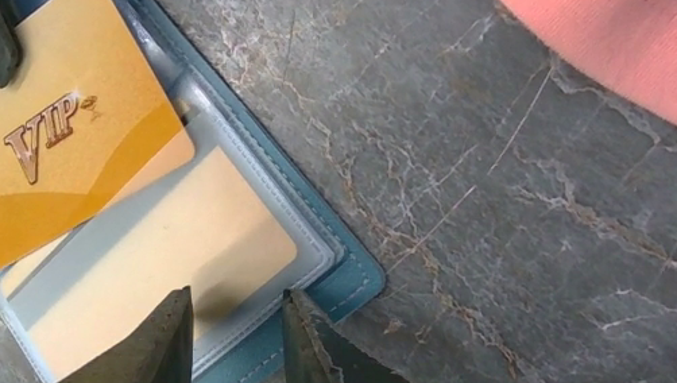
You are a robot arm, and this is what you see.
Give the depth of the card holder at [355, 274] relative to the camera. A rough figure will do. Somewhere near 15 cm.
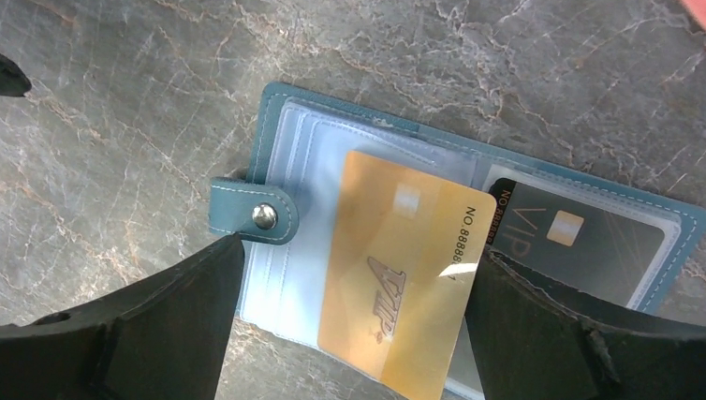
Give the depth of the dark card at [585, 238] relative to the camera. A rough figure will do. Somewhere near 14 cm.
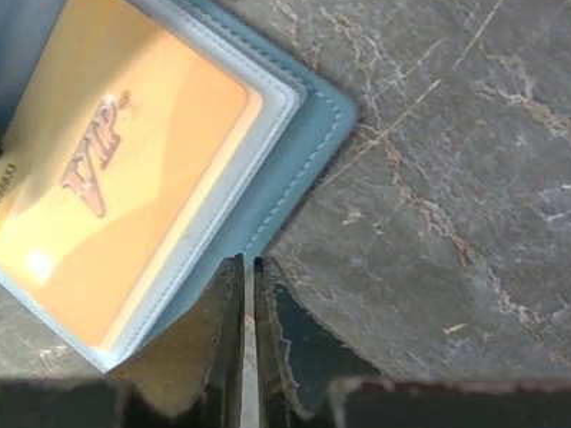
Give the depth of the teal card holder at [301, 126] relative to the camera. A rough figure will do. Somewhere near 15 cm.
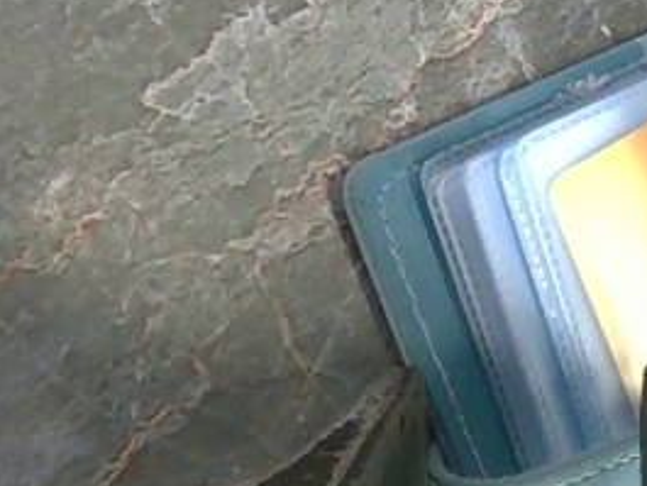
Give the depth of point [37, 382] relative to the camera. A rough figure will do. Somewhere near 13 cm.
